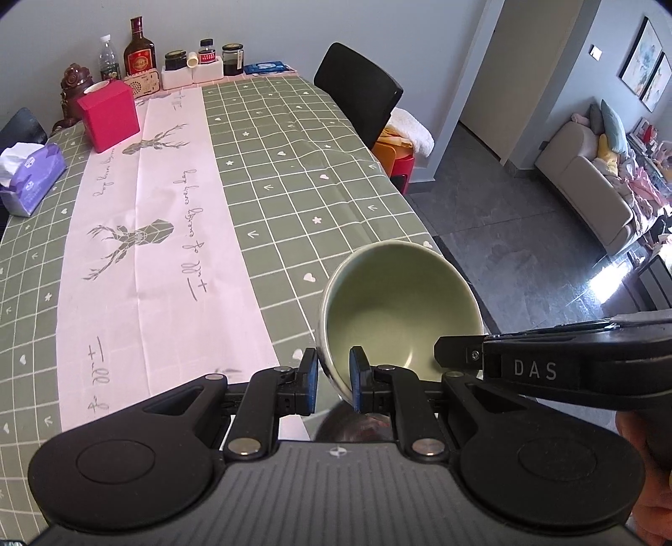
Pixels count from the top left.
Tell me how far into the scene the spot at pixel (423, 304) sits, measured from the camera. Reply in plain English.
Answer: About 191mm.
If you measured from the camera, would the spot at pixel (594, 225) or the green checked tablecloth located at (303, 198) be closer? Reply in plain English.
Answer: The green checked tablecloth located at (303, 198) is closest.
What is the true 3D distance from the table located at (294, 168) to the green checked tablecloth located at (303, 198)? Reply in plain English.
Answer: The distance is about 82mm.
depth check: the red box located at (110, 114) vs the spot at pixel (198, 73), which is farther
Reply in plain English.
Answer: That would be the spot at pixel (198, 73).
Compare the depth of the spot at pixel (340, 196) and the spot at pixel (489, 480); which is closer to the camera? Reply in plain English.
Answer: The spot at pixel (489, 480) is closer.
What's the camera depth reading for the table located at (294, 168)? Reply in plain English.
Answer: That's 539mm.
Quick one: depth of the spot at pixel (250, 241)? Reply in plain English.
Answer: 432mm or so.
